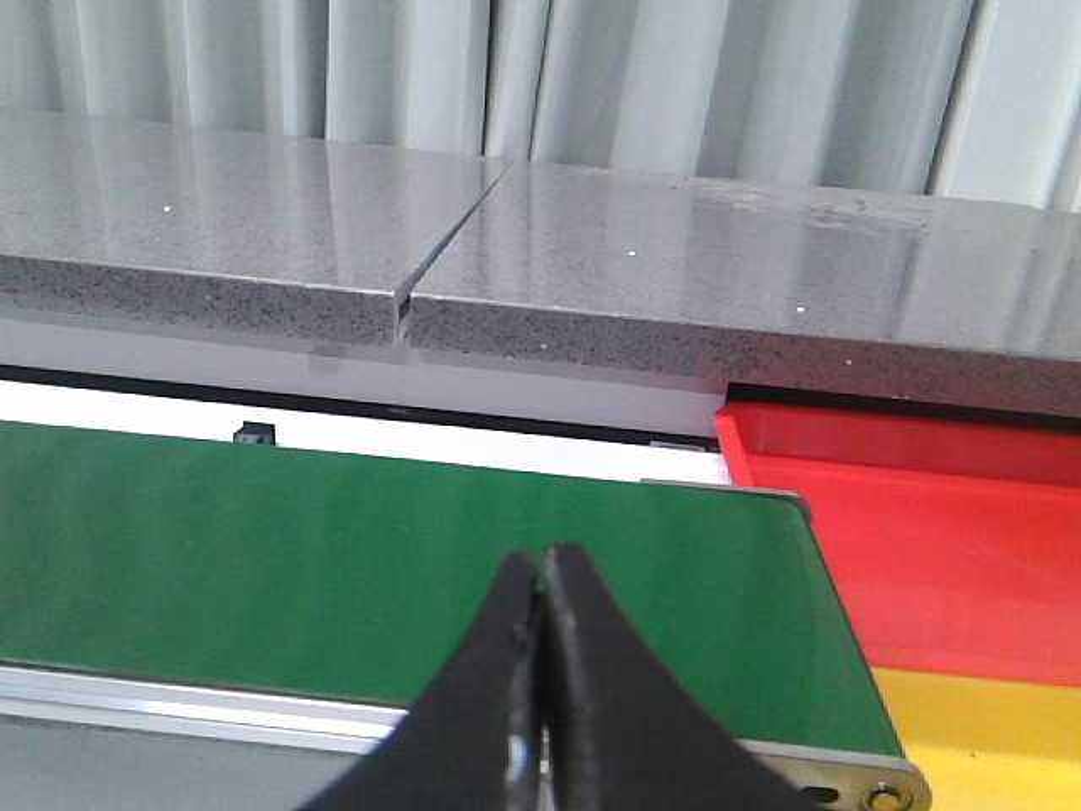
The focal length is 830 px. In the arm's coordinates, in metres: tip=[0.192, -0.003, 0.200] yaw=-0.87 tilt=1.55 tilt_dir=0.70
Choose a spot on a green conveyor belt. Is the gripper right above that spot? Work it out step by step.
Green conveyor belt: pixel (264, 566)
Spot straight below the gripper: below the picture
Gap right in the picture: about -0.100 m
Gap up in the picture: about 0.168 m
Picture right, in the arm's axes = (cos(yaw), sin(yaw)) = (cos(-0.87), sin(-0.87)) = (0.645, -0.764)
Picture up, in the arm's axes = (-sin(yaw), cos(yaw)) = (0.764, 0.645)
Move = gap right * picture right + gap up * picture up = -0.100 * (0.645, -0.764) + 0.168 * (0.764, 0.645) = (0.064, 0.185) m
Goal = tip + move = (0.192, -0.003) + (0.064, 0.185) = (0.256, 0.182) m
Distance to move = sqrt(0.064^2 + 0.185^2) = 0.196 m
Lined up (within 0.02 m)? 0.196 >= 0.02, so no
